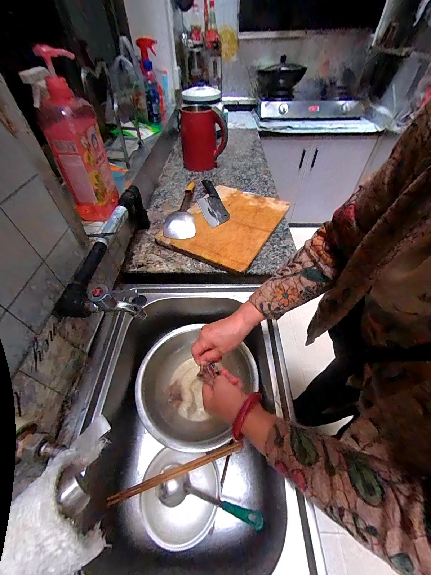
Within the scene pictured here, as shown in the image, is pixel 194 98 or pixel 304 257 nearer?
pixel 304 257

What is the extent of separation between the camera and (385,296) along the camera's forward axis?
21.2cm

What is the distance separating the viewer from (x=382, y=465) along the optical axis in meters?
0.239

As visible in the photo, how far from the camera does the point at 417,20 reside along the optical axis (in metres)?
1.074

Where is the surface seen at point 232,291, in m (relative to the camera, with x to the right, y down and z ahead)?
(0.042, 0.010, 0.549)

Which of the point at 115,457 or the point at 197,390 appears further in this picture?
the point at 197,390

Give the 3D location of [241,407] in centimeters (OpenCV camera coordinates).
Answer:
(3.9, 17.7, 32.6)

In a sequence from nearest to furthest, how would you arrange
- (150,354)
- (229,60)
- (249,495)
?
1. (249,495)
2. (150,354)
3. (229,60)

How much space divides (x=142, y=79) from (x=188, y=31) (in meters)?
0.683

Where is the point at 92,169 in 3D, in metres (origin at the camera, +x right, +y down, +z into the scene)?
(-0.247, -0.237, 0.445)

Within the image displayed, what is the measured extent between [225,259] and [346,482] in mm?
462

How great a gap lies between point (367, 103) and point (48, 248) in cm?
194.5

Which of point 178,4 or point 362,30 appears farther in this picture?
point 362,30

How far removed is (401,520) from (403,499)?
0.018 meters

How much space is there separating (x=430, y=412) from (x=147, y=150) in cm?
101.0

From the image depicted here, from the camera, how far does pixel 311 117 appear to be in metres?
1.430

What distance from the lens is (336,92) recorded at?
150.5 cm

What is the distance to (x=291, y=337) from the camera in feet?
3.829

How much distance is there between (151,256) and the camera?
622 mm

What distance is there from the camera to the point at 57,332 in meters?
0.368

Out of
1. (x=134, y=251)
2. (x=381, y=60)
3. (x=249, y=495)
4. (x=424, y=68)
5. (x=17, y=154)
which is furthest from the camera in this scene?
(x=381, y=60)

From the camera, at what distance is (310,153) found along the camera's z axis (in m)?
1.467

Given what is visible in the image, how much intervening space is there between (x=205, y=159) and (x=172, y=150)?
176mm
